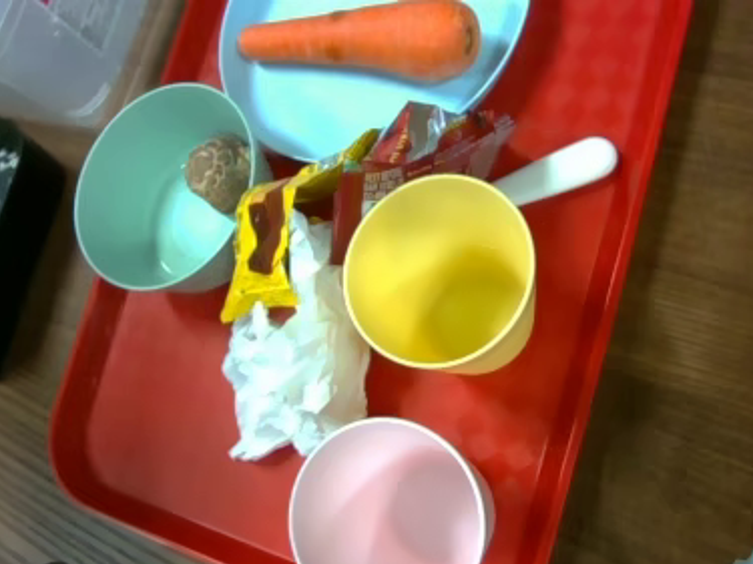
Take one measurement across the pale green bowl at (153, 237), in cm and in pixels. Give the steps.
Real size ≈ 12.2 cm
Edge pixels: (130, 288), (210, 86)
Apparent size = √((210 − 130)² + (288 − 86)²) = 217 px
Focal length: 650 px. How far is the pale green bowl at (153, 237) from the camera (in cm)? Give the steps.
Distance = focal length × real size / apparent size = 650 × 12.2 / 217 = 36.5 cm
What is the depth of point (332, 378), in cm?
30.1
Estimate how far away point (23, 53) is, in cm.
37.1
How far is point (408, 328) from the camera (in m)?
0.30
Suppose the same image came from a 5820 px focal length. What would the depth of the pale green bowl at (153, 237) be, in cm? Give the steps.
Distance = focal length × real size / apparent size = 5820 × 12.2 / 217 = 327.2 cm
